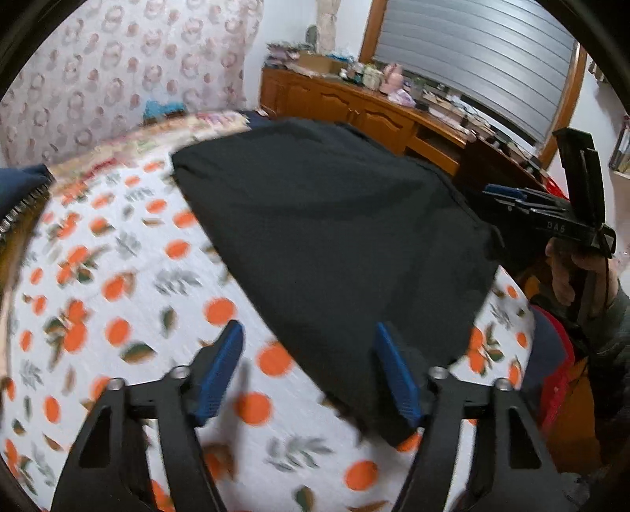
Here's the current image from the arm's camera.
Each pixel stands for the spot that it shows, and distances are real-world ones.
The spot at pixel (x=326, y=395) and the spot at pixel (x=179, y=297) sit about 113 millimeters from each other.
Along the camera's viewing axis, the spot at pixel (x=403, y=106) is 1004 millimeters out.
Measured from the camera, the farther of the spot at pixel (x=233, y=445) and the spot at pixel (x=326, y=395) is the spot at pixel (x=326, y=395).
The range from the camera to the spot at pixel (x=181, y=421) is 51 millimeters.
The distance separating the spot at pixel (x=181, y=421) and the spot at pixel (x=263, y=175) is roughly 207 millimeters.
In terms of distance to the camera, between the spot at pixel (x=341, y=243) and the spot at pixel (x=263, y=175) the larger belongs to the spot at pixel (x=263, y=175).
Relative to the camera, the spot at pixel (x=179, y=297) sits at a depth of 147 millimeters.
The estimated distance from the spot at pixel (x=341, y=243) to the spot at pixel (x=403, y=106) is 1248 millimeters.
